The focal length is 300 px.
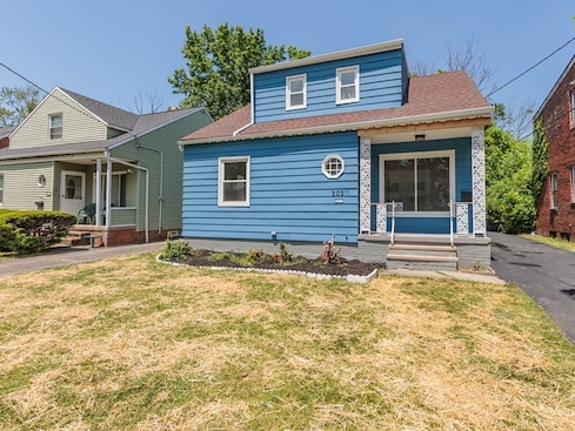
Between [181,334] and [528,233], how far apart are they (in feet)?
61.5

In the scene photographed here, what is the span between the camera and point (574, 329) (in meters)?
3.69

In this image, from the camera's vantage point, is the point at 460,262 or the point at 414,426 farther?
the point at 460,262

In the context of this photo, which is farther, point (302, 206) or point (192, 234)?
point (192, 234)

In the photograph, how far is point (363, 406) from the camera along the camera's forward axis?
2307 millimetres

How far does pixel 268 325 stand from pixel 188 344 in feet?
3.29

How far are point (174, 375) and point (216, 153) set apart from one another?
787cm

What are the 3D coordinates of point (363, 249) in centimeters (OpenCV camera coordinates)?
(208, 90, 775)

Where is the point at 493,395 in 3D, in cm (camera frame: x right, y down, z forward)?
(174, 151, 236)

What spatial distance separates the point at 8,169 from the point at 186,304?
16523 mm

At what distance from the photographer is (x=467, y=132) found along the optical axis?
7.55 metres

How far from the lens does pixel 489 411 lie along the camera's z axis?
2.17 metres

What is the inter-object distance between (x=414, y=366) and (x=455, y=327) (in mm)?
1361

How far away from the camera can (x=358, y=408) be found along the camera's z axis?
2.30 meters

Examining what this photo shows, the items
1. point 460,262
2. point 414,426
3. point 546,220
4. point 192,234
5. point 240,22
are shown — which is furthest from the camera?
point 240,22

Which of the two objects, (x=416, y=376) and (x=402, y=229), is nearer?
(x=416, y=376)

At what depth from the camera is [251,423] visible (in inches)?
86.2

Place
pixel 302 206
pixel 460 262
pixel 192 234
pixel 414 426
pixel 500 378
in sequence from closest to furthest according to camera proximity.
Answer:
1. pixel 414 426
2. pixel 500 378
3. pixel 460 262
4. pixel 302 206
5. pixel 192 234

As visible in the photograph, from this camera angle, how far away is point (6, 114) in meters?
39.1

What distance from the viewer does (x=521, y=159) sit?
16.8 m

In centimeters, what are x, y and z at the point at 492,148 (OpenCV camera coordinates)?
(1312, -431, 1773)

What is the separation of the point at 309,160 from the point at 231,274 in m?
3.81

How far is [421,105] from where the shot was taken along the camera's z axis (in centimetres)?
806
